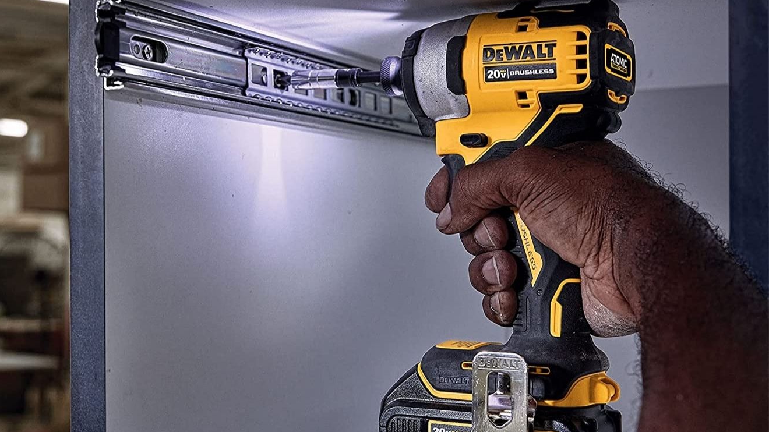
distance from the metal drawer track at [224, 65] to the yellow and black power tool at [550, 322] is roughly 19.3 cm
